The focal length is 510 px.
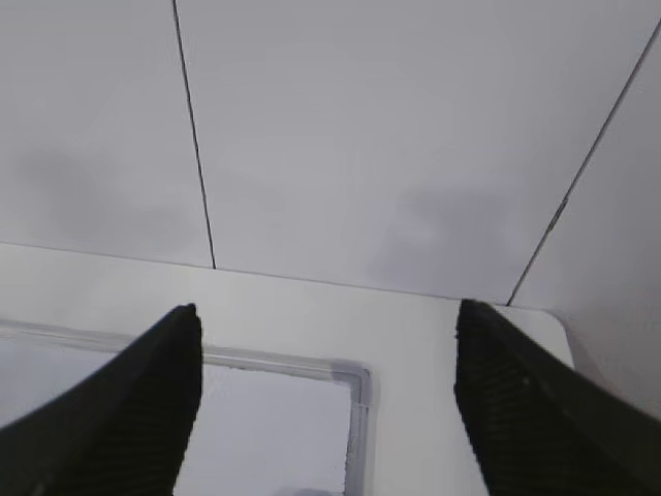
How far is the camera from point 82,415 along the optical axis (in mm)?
75

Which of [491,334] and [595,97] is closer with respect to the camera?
[491,334]

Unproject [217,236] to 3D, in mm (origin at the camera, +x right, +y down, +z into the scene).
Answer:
(-145, 9, 637)

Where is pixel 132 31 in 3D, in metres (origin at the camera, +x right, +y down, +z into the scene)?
(-0.180, -0.178, 0.460)

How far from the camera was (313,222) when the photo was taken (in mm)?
598

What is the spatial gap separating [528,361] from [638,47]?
425 mm

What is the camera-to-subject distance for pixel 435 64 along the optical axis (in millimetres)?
447

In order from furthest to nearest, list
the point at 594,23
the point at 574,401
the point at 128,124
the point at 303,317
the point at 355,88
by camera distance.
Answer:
the point at 303,317, the point at 128,124, the point at 355,88, the point at 594,23, the point at 574,401

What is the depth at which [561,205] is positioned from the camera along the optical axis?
0.533 m

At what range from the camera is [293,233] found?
614 mm

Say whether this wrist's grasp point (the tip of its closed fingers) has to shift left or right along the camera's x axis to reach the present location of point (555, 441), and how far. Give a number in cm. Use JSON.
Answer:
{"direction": "right", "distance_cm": 3.3}

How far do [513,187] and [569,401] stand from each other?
477mm

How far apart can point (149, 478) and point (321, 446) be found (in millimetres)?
465

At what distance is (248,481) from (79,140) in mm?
397

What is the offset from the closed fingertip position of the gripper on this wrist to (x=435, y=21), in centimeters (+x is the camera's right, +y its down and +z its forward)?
(8.6, -19.7, 30.1)

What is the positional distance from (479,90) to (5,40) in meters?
0.445

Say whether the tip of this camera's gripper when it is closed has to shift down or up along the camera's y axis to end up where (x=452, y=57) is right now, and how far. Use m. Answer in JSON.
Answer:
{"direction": "up", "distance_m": 0.174}

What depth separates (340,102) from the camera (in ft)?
1.587

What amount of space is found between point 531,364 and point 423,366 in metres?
0.524

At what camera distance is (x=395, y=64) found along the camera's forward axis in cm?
45.1

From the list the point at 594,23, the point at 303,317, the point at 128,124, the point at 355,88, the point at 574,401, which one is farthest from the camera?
the point at 303,317

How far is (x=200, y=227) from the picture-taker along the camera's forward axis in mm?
629

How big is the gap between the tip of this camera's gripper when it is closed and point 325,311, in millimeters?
520

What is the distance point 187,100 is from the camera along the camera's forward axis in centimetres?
50.4

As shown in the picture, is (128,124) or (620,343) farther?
(620,343)

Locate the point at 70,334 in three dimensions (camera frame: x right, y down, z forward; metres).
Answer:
(-0.305, 0.122, 0.594)

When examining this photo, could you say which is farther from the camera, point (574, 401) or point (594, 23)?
point (594, 23)
